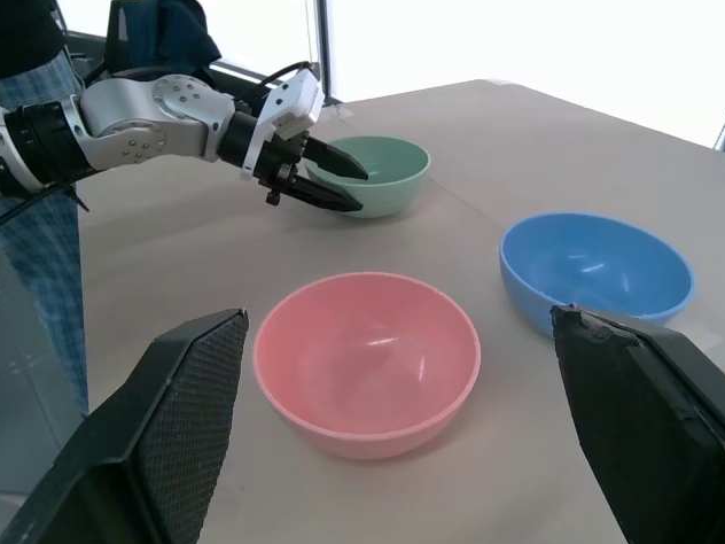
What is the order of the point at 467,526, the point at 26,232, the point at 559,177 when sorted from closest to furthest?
the point at 467,526 < the point at 559,177 < the point at 26,232

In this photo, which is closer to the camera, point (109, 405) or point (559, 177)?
point (109, 405)

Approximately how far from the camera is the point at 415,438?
22.9 cm

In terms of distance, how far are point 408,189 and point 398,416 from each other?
0.237 metres

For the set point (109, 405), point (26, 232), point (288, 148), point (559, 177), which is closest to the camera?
point (109, 405)

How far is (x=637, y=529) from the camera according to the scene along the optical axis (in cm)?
7.0

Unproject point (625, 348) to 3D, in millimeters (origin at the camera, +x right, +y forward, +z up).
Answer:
(43, 73, -12)

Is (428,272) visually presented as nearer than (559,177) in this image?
Yes

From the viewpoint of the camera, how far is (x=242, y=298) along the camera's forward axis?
1.241 feet

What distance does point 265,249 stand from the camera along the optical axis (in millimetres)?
431

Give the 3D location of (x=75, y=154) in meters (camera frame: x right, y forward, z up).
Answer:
(-0.229, 0.355, 0.094)

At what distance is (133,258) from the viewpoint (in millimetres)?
426

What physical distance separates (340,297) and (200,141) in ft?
0.628

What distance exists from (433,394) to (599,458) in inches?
8.33

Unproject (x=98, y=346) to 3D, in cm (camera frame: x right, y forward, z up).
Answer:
(-20.3, 34.3, -5.7)

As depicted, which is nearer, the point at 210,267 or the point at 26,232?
the point at 210,267

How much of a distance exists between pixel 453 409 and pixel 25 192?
14.59 inches

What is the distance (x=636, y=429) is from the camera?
0.070 meters

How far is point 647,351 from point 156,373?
7.7 cm

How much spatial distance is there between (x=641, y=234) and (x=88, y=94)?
450 millimetres

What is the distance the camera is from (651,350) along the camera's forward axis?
7.2 centimetres

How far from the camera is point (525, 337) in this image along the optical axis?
338mm

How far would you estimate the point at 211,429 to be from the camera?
7.9 centimetres
